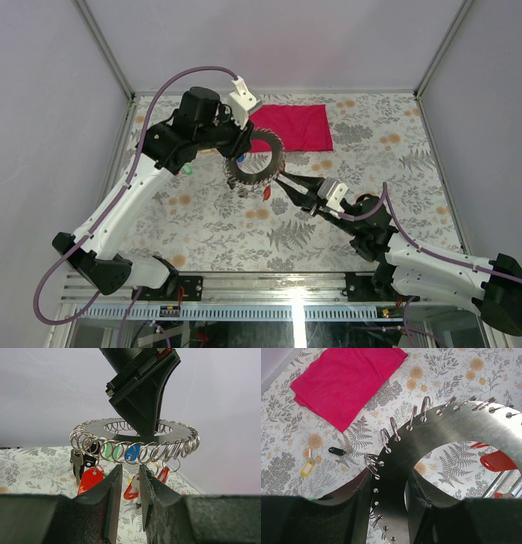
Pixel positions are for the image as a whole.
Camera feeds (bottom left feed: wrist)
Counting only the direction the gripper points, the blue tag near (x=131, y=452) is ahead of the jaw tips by 6 mm.
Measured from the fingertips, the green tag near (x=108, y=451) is 26 mm away.
